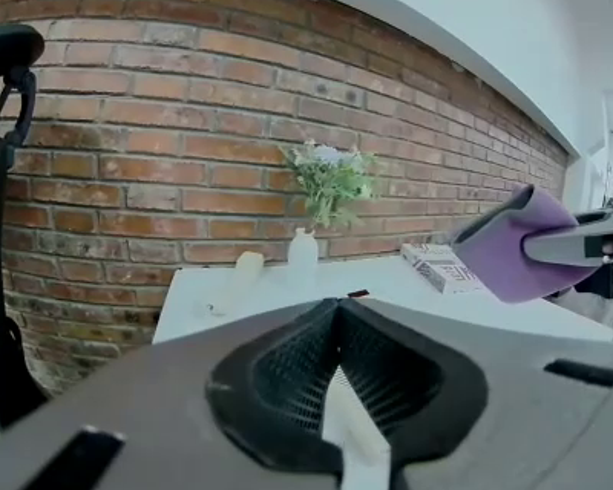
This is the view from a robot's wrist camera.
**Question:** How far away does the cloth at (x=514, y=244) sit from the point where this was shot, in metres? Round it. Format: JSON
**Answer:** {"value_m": 0.18}

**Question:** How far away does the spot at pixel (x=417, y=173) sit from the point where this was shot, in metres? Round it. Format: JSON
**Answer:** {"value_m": 0.66}

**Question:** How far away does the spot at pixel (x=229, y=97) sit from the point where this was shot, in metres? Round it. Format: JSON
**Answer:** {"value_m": 0.42}

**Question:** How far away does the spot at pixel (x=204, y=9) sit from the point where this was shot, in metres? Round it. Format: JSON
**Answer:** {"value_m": 0.32}

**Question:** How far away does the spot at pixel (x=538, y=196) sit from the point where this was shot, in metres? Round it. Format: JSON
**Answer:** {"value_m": 0.15}

